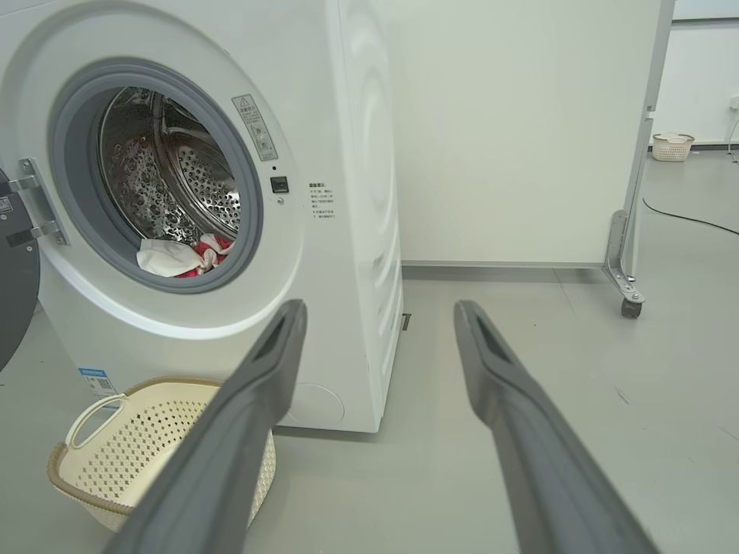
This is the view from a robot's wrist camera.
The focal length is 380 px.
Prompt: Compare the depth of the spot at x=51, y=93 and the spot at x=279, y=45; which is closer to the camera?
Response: The spot at x=279, y=45.

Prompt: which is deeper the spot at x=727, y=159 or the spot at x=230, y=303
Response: The spot at x=727, y=159.

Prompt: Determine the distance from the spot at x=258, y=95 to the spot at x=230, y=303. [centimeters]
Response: Roughly 30.7 cm.

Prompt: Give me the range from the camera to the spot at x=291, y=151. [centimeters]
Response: Roughly 46.3 cm.

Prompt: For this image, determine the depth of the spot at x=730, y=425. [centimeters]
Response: Roughly 63.8 cm.

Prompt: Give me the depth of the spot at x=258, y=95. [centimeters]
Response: Roughly 45.9 cm.

